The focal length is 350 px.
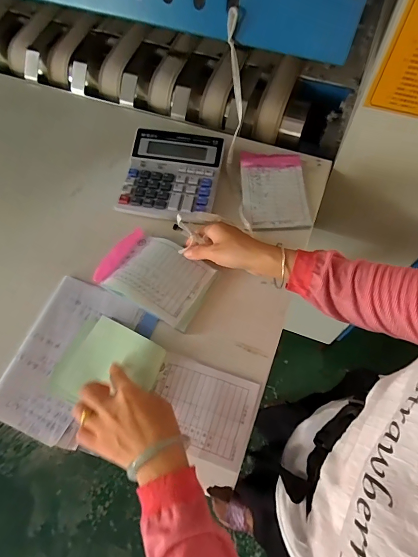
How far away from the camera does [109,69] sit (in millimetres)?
712

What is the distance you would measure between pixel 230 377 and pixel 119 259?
0.24 m

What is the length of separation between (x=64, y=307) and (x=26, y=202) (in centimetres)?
23.2

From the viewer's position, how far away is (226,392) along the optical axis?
0.45 metres

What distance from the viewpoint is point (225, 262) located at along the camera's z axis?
1.467 ft

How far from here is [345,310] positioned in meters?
0.42

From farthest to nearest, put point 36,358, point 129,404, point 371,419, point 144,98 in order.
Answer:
point 144,98
point 36,358
point 129,404
point 371,419

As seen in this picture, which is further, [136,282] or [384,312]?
[136,282]

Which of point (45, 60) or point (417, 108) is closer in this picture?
point (417, 108)

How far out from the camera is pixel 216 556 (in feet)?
0.98

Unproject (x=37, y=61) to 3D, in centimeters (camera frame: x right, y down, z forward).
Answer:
(-34.7, -44.0, 70.9)

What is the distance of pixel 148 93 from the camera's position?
2.317 feet

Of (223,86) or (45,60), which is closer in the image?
(223,86)

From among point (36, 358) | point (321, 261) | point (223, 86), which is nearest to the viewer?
point (321, 261)

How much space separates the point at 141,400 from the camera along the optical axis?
36.7 cm

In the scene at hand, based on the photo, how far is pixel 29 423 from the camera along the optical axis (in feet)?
1.46

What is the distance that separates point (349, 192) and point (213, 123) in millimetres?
294

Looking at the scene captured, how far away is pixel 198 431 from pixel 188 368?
77mm

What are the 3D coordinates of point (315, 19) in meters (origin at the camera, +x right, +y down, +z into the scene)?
(0.199, -0.485, 0.655)

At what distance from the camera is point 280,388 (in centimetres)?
133.7

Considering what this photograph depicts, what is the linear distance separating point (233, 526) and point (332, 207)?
39.27 inches

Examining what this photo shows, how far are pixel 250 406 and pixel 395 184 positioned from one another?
458 millimetres

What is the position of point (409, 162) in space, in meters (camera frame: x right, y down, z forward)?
(0.324, -0.188, 0.568)
